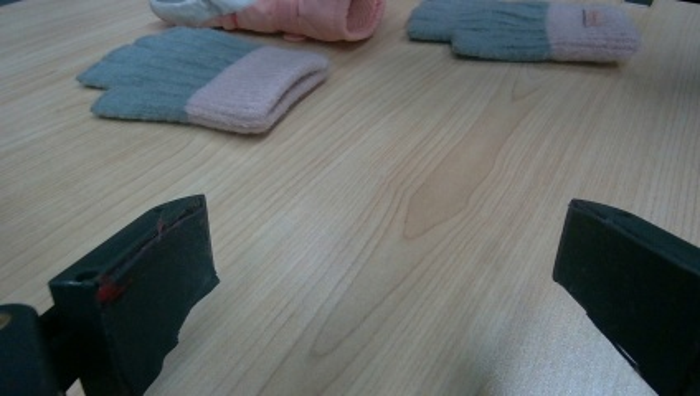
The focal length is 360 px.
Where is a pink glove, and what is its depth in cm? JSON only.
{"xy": [322, 20], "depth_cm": 24.8}
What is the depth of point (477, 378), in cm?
11.1
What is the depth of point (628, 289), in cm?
6.8
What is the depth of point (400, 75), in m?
0.241
